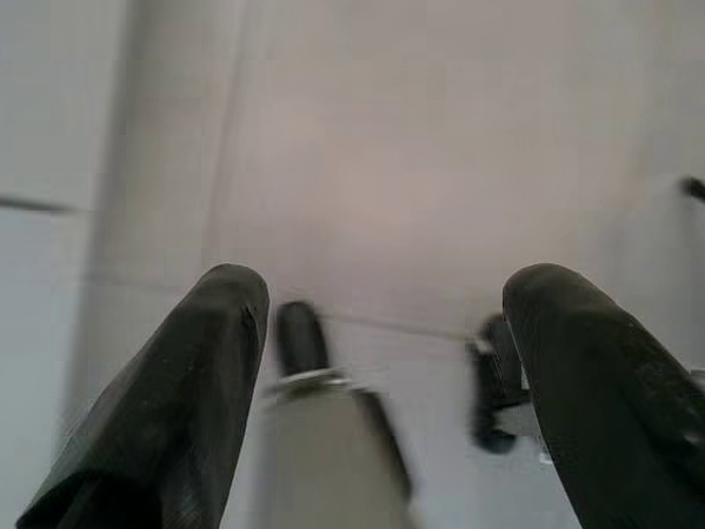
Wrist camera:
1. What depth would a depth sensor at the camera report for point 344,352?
647 mm or so.
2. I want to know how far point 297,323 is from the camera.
About 618 mm from the camera.
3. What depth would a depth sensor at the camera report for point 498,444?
About 637 mm.
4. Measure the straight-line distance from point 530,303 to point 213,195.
I'd say 581 mm.
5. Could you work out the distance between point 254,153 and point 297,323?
Approximately 230 mm.
